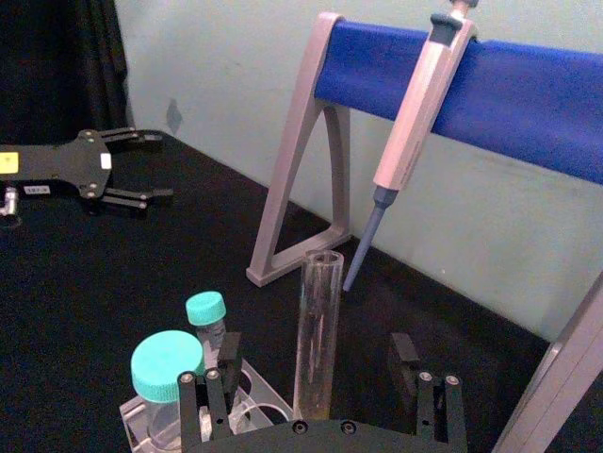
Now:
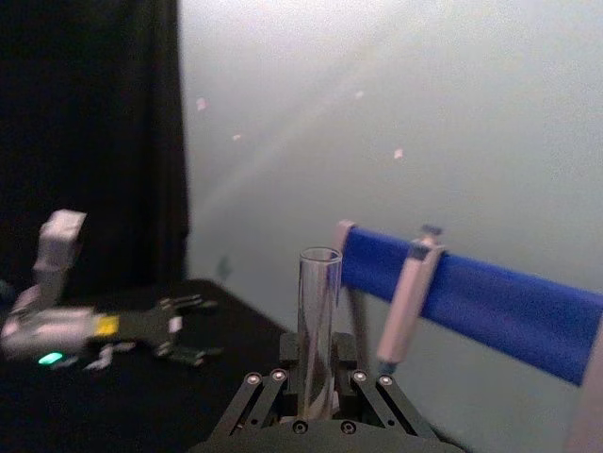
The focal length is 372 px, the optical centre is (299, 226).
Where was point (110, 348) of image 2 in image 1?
[13, 193]
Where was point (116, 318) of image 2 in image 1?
[14, 154]
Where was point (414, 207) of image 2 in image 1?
[417, 0]
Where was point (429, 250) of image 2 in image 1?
[457, 28]
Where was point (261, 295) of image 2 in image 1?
[220, 144]
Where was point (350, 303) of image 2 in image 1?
[329, 134]
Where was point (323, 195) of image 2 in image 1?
out of view
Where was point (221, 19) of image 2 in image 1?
out of view
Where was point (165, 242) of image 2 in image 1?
[97, 86]
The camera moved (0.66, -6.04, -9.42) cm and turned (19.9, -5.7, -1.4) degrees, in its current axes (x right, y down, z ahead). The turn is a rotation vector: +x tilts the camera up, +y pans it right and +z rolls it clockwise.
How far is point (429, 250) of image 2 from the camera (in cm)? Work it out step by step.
Match in image 1: (457, 28)
Lens distortion: small
With the camera's turn undone = (457, 28) rotated by (-19.9, 5.7, 1.4) degrees = (485, 172)
Disparity in y = 172 - 250 = -78 px
Pixels from centre = 172 - 226 = -54 px
Depth = (focal length * move down - pixels from centre * move ahead) / disparity = (372 * (-6.04) - (-54) * (-9.42)) / (-78) = (-2246.88 - 508.68) / (-78) = -2755.56 / (-78) = 35.3 cm
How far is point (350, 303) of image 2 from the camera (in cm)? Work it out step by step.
Match in image 1: (329, 134)
Lens distortion: small
With the camera's turn undone = (329, 134) rotated by (-19.9, 5.7, 1.4) degrees = (367, 266)
Disparity in y = 266 - 303 = -37 px
Pixels from centre = 266 - 226 = 40 px
Depth = (focal length * move down - pixels from centre * move ahead) / disparity = (372 * (-6.04) - 40 * (-9.42)) / (-37) = (-2246.88 - (-376.8)) / (-37) = -1870.08 / (-37) = 50.5 cm
